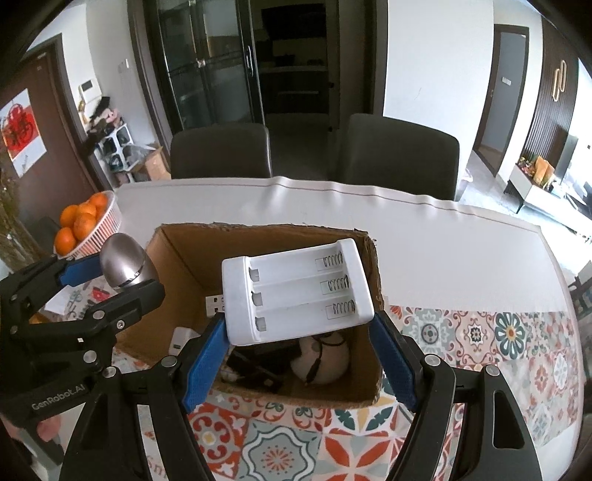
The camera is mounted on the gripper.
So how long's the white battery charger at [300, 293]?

around 7.2 cm

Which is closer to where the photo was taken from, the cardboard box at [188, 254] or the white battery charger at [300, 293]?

the white battery charger

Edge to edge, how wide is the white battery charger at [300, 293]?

around 4.6 cm

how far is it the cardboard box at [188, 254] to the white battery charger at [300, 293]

around 20.1 cm

